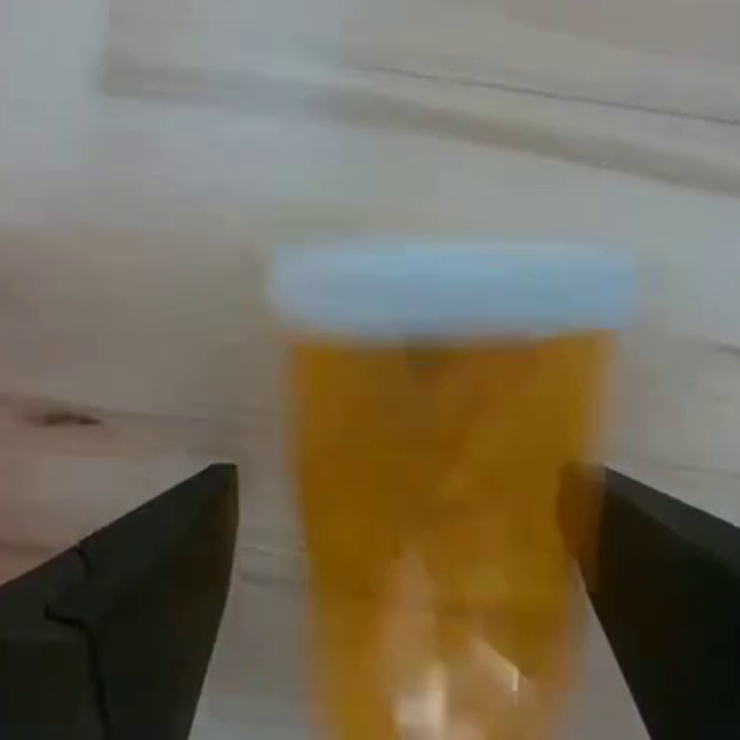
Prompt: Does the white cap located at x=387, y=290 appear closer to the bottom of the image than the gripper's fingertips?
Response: No.

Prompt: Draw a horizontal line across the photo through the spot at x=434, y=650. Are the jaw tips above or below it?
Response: Above.

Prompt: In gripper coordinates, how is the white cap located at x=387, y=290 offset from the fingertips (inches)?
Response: Left: 0.1 inches, then up: 1.2 inches, then forward: 0.4 inches.

